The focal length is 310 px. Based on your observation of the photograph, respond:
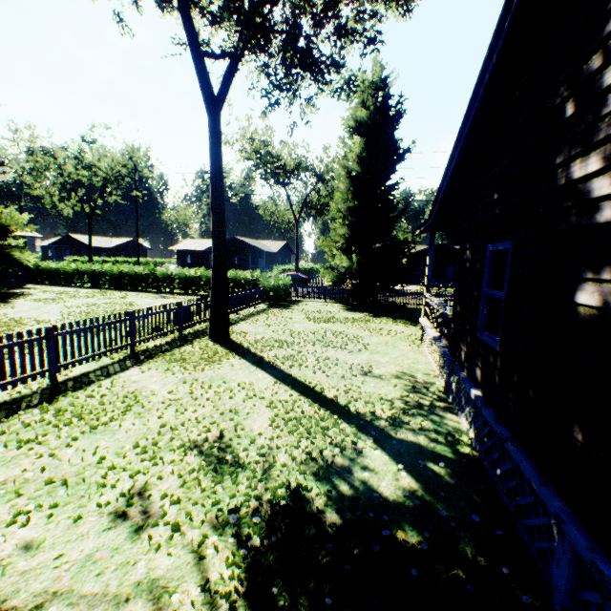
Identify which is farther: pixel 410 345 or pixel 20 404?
pixel 410 345

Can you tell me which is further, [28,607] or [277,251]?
[277,251]

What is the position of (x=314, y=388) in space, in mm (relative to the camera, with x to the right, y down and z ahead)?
(229, 2082, 7703)

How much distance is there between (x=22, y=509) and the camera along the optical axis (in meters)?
3.77

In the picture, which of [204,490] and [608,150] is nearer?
[608,150]

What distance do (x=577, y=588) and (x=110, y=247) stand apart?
77.7 metres

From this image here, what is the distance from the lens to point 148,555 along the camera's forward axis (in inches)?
128

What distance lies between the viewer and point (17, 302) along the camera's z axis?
18.7 m

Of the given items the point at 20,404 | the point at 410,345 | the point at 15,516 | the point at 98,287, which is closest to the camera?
the point at 15,516

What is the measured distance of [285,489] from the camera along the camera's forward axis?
14.0 feet

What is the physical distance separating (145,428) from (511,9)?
26.5 feet

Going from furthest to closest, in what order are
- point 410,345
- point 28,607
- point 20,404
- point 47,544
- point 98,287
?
point 98,287 > point 410,345 > point 20,404 > point 47,544 > point 28,607

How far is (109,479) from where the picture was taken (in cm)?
432

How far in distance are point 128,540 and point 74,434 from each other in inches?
112

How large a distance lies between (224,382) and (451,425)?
5266mm

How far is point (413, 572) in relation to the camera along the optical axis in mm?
3139

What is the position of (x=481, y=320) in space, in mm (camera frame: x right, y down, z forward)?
(3110, 261, 5395)

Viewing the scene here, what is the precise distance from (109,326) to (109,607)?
303 inches

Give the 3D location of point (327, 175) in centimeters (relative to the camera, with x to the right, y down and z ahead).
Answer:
(314, -1825, 4278)

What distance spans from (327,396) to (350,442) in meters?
1.85

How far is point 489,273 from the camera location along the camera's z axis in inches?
206

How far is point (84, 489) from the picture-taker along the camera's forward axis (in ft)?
13.5

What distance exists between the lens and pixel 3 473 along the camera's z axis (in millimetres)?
4371
